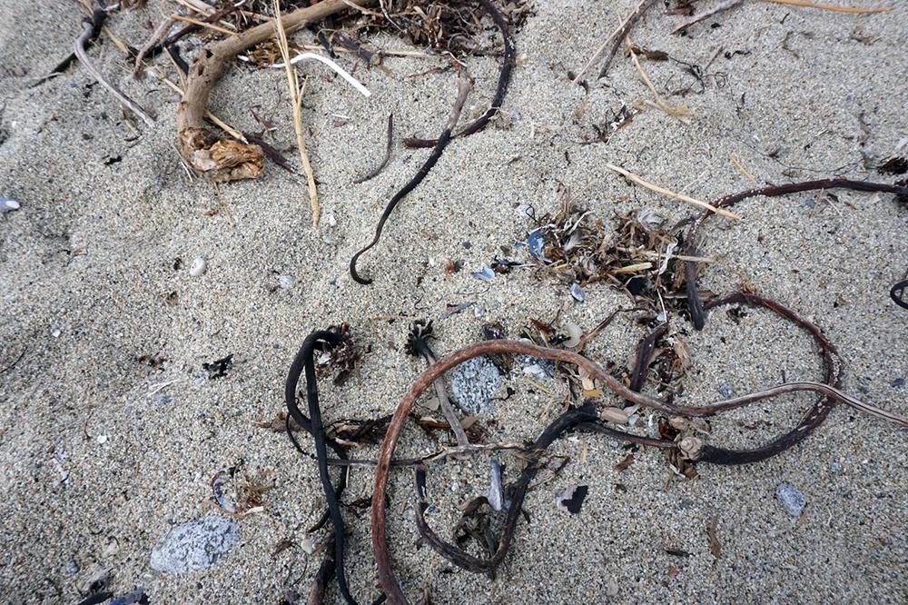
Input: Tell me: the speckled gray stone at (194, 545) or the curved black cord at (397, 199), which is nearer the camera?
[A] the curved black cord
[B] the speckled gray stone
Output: [B] the speckled gray stone
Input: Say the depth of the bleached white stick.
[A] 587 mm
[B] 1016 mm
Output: [A] 587 mm
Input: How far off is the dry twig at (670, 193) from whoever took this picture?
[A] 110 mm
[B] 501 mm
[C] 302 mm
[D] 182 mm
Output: [B] 501 mm
